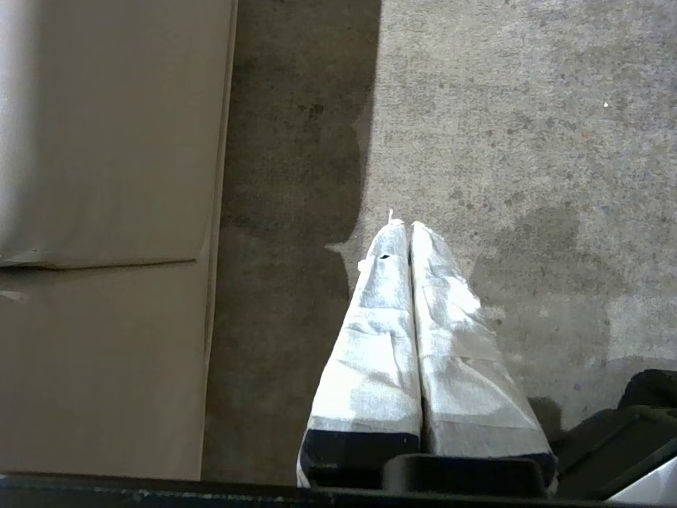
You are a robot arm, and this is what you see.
At what distance from the camera does point (62, 274) appear? -> 0.226 m.
At what distance from the camera does point (566, 283) appear? -> 0.547 m.
At what distance from the camera does point (642, 154) appear? -> 0.537 m.
At what distance from the camera does point (390, 189) appear? -> 0.564 m.
At what distance from the camera does point (606, 216) appear? -> 0.542 m.
At what distance from the camera does point (43, 278) appear? -> 0.212 m.
